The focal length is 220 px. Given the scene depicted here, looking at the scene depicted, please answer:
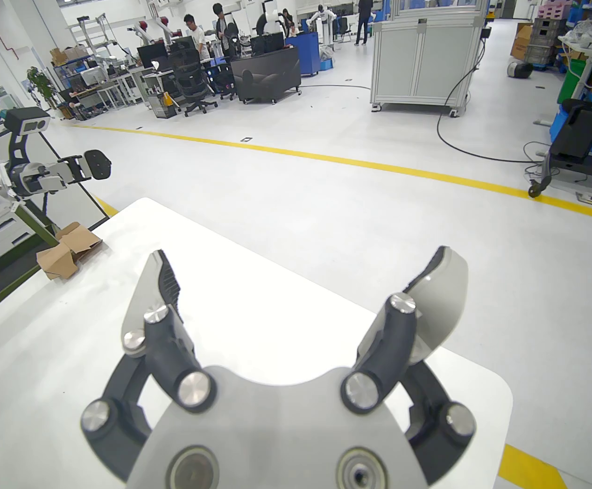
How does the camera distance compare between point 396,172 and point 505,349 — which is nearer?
point 505,349

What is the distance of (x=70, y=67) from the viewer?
9.416 feet

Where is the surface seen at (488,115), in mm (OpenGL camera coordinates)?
(2063, 1369, -2205)

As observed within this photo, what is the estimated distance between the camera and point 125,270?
0.514 metres

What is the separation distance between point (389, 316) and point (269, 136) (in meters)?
2.708

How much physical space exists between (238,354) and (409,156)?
2.020 meters

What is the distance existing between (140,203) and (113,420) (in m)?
0.817

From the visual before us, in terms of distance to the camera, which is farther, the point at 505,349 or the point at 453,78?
the point at 453,78

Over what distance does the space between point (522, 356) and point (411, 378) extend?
3.746 feet

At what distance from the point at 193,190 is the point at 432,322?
2.088m

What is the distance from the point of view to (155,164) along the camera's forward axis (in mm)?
2335

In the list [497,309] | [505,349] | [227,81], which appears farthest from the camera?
[227,81]

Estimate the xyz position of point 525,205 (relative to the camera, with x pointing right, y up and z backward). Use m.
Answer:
(1.414, 0.235, -1.290)

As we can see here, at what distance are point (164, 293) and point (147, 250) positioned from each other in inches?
22.08

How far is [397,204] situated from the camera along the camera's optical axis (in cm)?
145.2

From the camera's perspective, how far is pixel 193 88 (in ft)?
9.586

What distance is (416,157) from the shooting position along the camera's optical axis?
1.806 meters

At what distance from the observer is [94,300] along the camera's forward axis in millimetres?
468

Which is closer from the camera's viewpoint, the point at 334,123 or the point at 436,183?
the point at 436,183

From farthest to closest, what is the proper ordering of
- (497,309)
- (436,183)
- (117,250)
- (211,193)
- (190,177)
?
(190,177)
(211,193)
(436,183)
(497,309)
(117,250)

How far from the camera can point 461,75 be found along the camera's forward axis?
5.854ft

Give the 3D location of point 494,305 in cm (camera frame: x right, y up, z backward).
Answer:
(85.4, -26.3, -93.6)

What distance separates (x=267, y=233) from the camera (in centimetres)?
142.4
